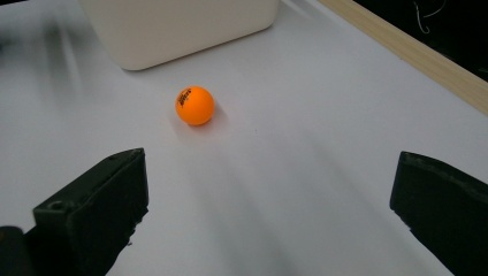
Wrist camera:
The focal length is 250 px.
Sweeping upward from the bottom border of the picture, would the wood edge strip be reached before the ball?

no

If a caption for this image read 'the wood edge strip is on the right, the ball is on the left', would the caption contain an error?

no

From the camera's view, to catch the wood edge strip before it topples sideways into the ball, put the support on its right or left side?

left

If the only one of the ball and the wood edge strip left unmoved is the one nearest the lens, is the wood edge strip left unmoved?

no

